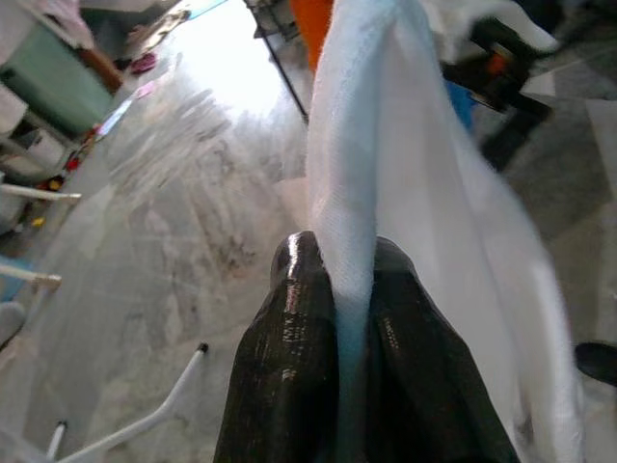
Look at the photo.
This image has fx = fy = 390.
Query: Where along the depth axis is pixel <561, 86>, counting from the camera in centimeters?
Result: around 111.6 cm
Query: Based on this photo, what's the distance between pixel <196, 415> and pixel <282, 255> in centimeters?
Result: around 109.2 cm
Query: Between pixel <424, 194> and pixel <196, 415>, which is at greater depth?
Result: pixel <196, 415>
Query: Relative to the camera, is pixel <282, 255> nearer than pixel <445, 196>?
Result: yes
